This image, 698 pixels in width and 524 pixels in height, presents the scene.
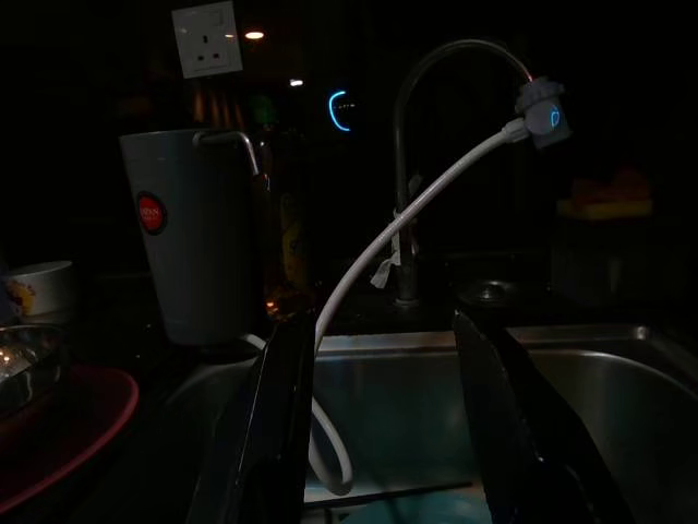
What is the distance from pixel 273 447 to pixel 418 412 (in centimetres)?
46.1

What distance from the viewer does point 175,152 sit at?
44.5cm

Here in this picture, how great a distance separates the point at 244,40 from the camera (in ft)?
1.824

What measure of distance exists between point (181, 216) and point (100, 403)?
0.190 metres

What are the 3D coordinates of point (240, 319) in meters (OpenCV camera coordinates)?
(-0.127, 0.079, 0.518)

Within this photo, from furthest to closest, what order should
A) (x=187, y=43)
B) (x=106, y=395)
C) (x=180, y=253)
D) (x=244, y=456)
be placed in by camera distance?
(x=187, y=43)
(x=180, y=253)
(x=106, y=395)
(x=244, y=456)

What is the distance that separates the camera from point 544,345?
0.475 meters

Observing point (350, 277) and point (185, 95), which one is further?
point (185, 95)

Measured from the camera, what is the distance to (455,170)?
0.412m

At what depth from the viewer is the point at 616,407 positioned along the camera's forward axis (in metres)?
0.441

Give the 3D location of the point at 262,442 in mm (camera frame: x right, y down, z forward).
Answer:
(-13, 29, 66)

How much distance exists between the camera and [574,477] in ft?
0.205

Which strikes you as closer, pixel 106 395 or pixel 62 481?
pixel 62 481

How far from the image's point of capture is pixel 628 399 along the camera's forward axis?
43.4cm

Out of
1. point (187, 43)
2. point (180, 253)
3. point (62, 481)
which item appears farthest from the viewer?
point (187, 43)

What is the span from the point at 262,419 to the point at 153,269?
1.556 feet

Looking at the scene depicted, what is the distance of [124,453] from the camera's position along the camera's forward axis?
1.203ft

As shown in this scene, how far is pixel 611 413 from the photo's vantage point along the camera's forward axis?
44.4cm

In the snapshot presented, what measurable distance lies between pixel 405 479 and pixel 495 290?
9.72 inches

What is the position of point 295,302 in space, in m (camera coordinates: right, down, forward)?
(-0.067, 0.063, 0.552)

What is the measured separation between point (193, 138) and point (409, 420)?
1.249 feet

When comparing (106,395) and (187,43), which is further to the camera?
(187,43)

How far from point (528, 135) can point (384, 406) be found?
12.53 inches
